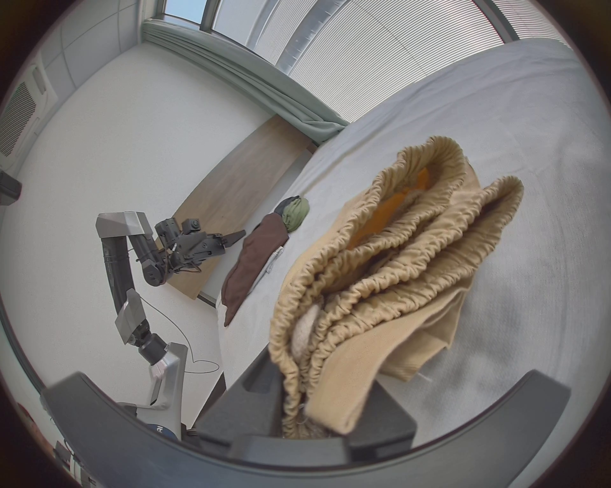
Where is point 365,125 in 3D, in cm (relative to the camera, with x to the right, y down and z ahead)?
(28.0, -55.1, 63.9)

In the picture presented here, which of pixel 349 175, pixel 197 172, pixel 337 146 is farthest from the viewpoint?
pixel 197 172

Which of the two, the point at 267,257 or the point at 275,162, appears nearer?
the point at 267,257

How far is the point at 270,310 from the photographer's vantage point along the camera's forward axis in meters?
0.329

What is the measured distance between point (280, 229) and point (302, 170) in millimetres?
745

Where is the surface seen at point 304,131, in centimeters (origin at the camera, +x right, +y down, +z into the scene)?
(-0.8, -88.2, 112.9)

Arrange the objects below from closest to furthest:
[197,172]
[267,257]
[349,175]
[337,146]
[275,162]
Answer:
[349,175], [267,257], [337,146], [197,172], [275,162]

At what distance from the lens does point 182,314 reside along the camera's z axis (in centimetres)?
80.7

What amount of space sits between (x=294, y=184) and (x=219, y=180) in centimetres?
48.5

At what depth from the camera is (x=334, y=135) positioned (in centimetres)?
109.1

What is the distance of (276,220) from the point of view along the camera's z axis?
59.2 cm

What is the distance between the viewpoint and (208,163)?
937mm

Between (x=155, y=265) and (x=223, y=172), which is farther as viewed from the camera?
(x=223, y=172)

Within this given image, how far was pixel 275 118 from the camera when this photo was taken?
1136 mm

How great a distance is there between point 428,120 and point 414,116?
86 millimetres

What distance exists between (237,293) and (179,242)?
30.2 centimetres

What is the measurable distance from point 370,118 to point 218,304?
1218mm

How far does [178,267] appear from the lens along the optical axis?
0.324 meters

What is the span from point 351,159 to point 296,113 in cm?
93.1

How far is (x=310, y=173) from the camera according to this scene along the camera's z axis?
0.823m

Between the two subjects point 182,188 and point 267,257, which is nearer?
point 267,257

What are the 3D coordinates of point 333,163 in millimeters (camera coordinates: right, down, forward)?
(104, -301, 572)

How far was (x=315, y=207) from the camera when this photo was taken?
474 millimetres
